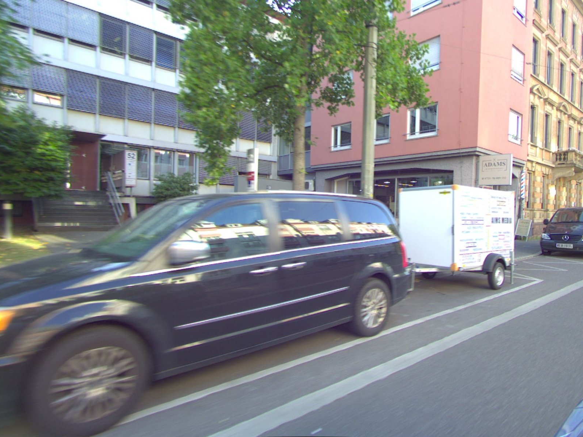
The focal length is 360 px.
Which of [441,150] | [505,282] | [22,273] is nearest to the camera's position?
[22,273]

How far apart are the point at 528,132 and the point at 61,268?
2158 centimetres

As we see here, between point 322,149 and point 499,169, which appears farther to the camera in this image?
point 322,149

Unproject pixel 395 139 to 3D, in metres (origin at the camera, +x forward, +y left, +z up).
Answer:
(18.41, -5.40, 3.91)

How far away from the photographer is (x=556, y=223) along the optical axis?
1326 cm

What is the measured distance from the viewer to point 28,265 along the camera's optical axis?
10.6 feet

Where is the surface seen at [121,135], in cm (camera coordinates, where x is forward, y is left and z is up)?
(2086, 960, 450)

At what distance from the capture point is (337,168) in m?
22.2

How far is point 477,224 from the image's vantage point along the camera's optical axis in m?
7.07

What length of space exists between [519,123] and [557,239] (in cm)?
792

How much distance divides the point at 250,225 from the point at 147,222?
3.26 feet

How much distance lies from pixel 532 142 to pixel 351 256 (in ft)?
66.7

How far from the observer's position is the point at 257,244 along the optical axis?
3714 mm

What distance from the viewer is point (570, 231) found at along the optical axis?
12.6 metres

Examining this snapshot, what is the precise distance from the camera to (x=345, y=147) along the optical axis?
70.0 ft

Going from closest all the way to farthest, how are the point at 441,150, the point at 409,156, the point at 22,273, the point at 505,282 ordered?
the point at 22,273
the point at 505,282
the point at 441,150
the point at 409,156

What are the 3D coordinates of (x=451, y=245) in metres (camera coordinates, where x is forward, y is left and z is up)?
(6.76, -3.05, -0.50)

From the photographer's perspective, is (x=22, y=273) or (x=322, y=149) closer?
(x=22, y=273)

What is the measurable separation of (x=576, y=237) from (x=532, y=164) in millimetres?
8644

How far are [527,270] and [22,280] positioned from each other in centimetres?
1071

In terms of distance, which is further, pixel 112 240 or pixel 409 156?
pixel 409 156

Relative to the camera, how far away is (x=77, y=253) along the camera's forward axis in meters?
3.50

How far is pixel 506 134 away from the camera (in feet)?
54.9
